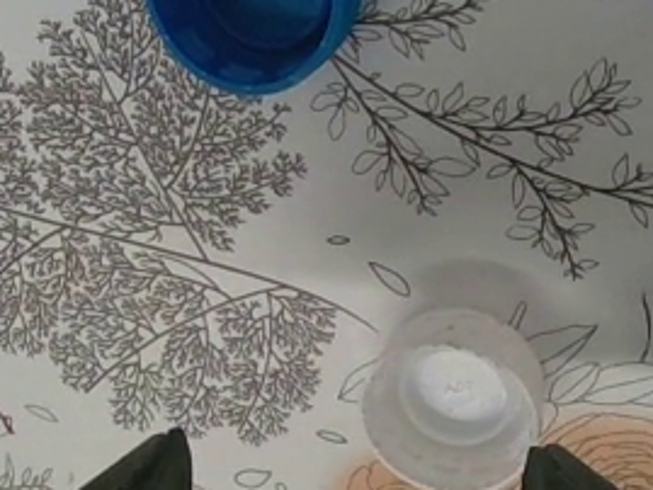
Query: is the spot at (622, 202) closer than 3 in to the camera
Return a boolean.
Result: false
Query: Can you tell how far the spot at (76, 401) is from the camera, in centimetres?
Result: 20.3 cm
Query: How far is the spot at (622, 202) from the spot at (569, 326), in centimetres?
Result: 2.4 cm
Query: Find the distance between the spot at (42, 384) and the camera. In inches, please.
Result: 8.0 in
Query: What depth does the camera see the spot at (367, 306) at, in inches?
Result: 6.7 in
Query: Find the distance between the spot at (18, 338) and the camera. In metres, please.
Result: 0.200 m
